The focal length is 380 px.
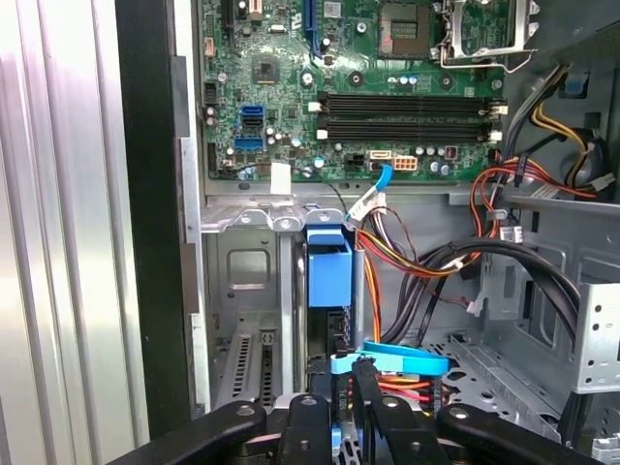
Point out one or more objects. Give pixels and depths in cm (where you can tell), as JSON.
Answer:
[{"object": "flat light-blue cable", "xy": [387, 361]}, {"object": "disk", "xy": [329, 271], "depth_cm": 18.9}]

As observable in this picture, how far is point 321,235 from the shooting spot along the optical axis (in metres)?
0.180

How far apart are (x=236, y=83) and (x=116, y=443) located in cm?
35.2

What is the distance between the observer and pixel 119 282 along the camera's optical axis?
13.48 inches

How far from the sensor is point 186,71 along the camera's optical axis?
158mm

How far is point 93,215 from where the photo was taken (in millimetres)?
331

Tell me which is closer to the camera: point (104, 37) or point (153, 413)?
point (153, 413)

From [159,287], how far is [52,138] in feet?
0.776

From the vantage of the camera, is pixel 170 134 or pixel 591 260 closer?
pixel 170 134

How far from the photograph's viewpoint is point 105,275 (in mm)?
340

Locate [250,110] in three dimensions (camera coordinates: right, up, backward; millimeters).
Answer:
(-48, 101, -306)

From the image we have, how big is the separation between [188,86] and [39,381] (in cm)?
34.1

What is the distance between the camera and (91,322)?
0.346 metres

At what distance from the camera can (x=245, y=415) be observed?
0.104 m

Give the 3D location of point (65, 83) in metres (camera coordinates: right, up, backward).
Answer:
(-0.199, 0.125, -0.309)

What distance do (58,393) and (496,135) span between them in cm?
45.4

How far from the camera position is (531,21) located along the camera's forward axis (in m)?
0.297

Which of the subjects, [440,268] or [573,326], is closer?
[573,326]
